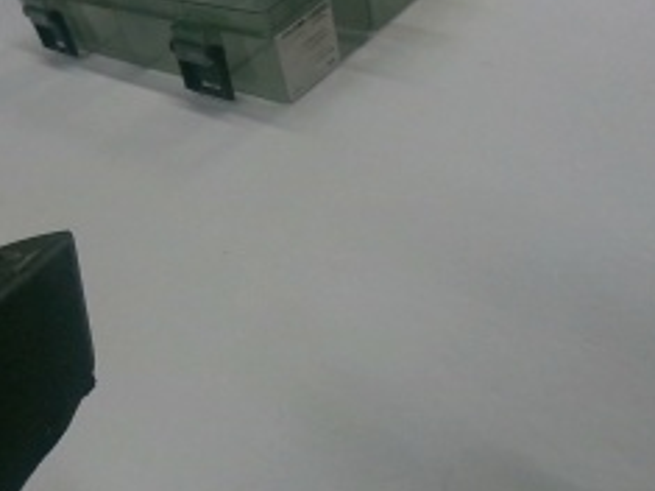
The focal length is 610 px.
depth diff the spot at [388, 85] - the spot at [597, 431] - 11.9 cm.
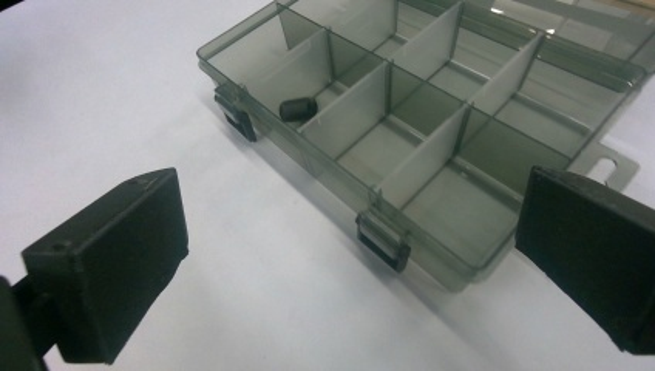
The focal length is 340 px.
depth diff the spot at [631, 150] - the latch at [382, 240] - 3.3 cm.
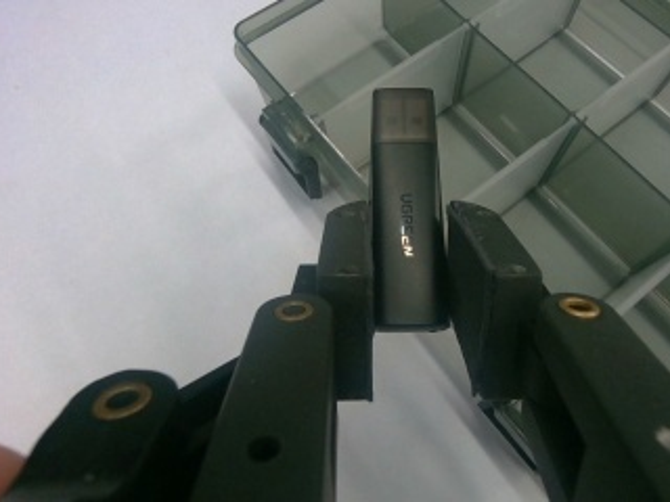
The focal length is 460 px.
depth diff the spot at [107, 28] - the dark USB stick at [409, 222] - 11.9 cm.
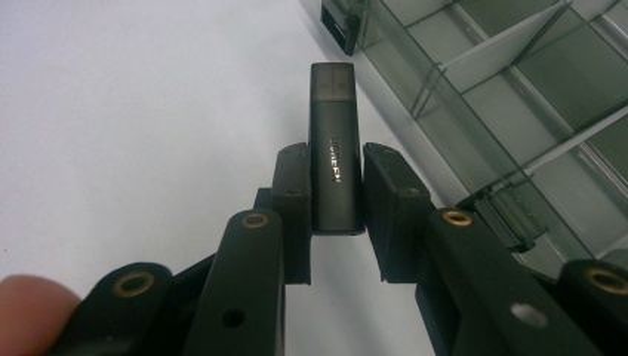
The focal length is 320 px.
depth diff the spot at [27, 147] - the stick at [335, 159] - 6.3 cm.
